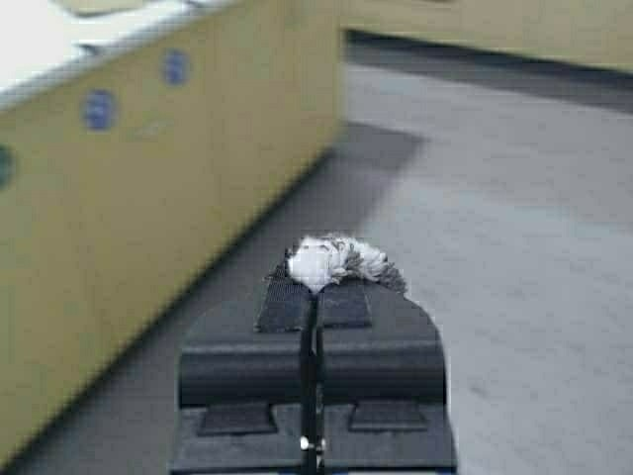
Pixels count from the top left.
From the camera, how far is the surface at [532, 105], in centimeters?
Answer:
approx. 296.4 cm
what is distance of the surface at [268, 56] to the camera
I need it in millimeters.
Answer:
approx. 1972 mm
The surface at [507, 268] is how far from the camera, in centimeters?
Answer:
approx. 198.0 cm
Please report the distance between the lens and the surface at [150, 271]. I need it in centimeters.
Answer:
approx. 169.5 cm
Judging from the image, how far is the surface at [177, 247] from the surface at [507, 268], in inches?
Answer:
approx. 39.4 in
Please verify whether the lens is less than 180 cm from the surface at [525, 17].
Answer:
no
